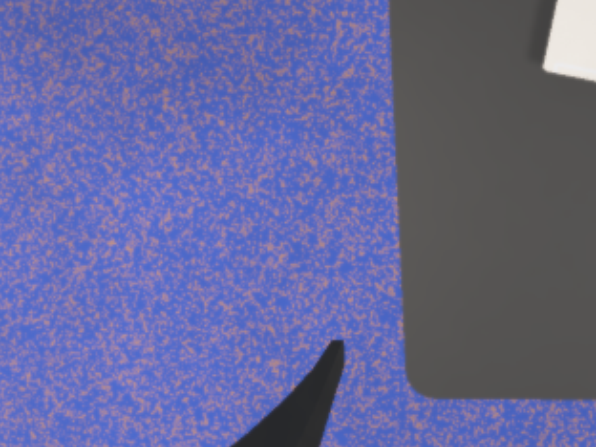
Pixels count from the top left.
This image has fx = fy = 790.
What's the z-distance of point <457, 287> from the camera (inches)? No need to be exact.
16

Please report the distance between the lens and point <570, 369>. Report lengths in inches. No need to be exact.
16

Find the depth of point <327, 18>. Report lengths in inches. No need to be exact.
17

